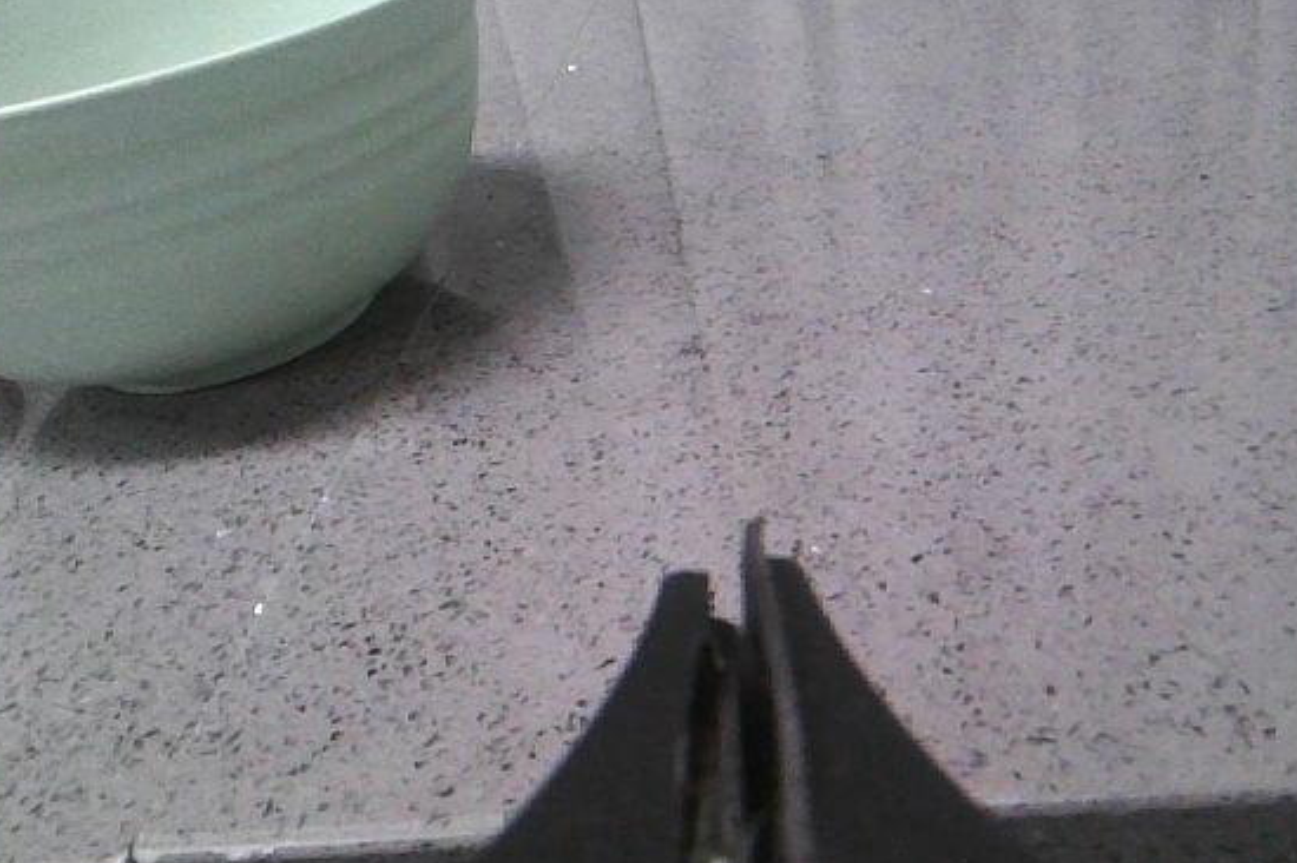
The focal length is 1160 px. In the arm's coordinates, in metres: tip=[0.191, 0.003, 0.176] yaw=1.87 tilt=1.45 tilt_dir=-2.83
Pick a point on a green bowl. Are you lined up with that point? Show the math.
Green bowl: at (201, 154)
Going straight down, the gripper lands: below the image
Gap right in the image: about -0.114 m
Gap up in the image: about 0.157 m
Image right, in the arm's axes = (cos(yaw), sin(yaw)) = (cos(1.87), sin(1.87)) = (-0.295, 0.956)
Image up, in the arm's axes = (-sin(yaw), cos(yaw)) = (-0.956, -0.295)
Move = gap right * image right + gap up * image up = -0.114 * (-0.295, 0.956) + 0.157 * (-0.956, -0.295) = (-0.116, -0.155) m
Goal = tip + move = (0.191, 0.003) + (-0.116, -0.155) = (0.075, -0.152) m
Length of the move = sqrt((-0.116)^2 + (-0.155)^2) = 0.194 m
Lined up (within 0.02 m)? 0.194 >= 0.02, so no
